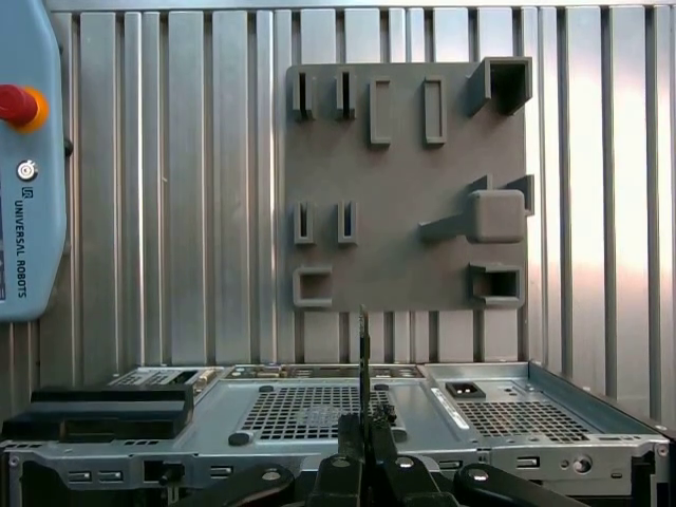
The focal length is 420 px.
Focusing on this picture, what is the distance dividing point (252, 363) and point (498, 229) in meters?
0.242

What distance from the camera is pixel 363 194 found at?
363 millimetres

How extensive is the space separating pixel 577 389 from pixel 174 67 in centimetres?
41.4

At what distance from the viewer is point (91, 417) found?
222 mm

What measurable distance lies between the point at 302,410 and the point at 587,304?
275 millimetres

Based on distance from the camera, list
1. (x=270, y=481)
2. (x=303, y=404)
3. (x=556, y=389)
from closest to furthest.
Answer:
1. (x=270, y=481)
2. (x=303, y=404)
3. (x=556, y=389)

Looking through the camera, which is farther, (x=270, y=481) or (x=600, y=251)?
(x=600, y=251)

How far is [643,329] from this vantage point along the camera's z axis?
0.370 m

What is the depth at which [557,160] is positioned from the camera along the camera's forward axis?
0.371m

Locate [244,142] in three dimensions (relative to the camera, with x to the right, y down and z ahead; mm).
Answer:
(-81, -104, 370)

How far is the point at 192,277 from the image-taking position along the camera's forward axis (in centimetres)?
37.0

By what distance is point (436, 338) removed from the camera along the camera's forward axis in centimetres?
37.2

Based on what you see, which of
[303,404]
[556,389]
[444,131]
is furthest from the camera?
[444,131]

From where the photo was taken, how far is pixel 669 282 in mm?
370

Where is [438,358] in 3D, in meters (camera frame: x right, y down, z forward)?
(0.091, 0.088, 0.371)

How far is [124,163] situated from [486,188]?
1.021 feet

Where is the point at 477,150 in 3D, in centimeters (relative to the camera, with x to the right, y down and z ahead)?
(12.3, -9.5, 36.3)

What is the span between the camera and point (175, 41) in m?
0.370

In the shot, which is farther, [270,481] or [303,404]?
[303,404]

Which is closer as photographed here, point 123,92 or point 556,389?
point 556,389

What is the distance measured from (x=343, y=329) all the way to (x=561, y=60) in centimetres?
31.0

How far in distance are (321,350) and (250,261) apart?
0.328 ft

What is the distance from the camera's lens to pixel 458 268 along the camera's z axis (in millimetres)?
365
